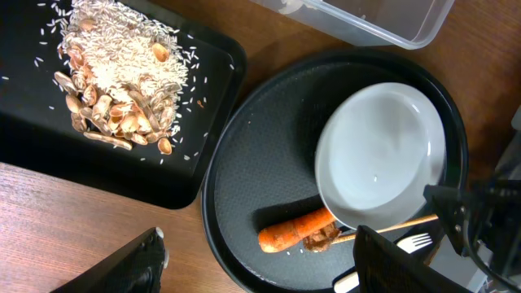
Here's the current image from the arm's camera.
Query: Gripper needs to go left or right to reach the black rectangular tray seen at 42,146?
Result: Left.
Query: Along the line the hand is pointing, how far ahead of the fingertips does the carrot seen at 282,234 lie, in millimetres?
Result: About 180 millimetres.
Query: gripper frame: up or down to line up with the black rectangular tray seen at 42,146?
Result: Down.
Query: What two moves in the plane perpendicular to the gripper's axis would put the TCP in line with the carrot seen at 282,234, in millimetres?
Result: Right by 28 millimetres, then down by 175 millimetres.
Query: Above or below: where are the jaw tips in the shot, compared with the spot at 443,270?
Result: Above.
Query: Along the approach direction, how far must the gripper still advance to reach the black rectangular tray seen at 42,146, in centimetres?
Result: About 17.9 centimetres.
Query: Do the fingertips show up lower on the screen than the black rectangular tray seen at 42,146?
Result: Yes.
